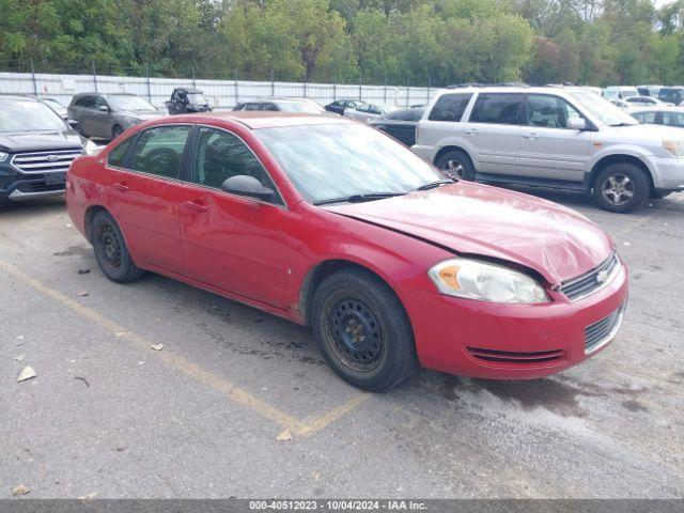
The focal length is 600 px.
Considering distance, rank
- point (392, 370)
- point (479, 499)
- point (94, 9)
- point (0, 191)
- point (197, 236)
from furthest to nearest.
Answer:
point (94, 9)
point (0, 191)
point (197, 236)
point (392, 370)
point (479, 499)

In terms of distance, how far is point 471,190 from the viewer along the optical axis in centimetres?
463

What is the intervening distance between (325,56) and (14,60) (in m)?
21.4

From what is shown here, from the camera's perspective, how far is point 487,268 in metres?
3.20

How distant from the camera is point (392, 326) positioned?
3.37 m

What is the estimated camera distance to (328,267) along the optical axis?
3.78 m

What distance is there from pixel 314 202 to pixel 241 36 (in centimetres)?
4030

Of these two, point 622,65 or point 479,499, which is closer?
point 479,499

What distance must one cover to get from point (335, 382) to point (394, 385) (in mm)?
448

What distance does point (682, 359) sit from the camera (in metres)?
4.19

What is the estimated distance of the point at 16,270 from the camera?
6102 mm

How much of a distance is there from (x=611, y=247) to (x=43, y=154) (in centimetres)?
772

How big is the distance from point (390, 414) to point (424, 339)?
50 cm

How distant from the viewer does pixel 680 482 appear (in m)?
2.87

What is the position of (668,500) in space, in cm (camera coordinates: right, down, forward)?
(150, 112, 275)

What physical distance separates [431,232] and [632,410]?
5.18ft

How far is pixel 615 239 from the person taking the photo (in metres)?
7.50

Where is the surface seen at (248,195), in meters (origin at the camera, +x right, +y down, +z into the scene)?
(-0.62, -0.40, 3.95)

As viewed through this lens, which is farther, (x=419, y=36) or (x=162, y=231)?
(x=419, y=36)

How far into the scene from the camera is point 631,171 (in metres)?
8.87

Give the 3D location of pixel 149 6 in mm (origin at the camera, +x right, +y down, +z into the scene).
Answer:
(-11843, -15321, 36781)

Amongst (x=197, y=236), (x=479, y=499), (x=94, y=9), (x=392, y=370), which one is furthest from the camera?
(x=94, y=9)

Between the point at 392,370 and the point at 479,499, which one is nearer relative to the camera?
the point at 479,499
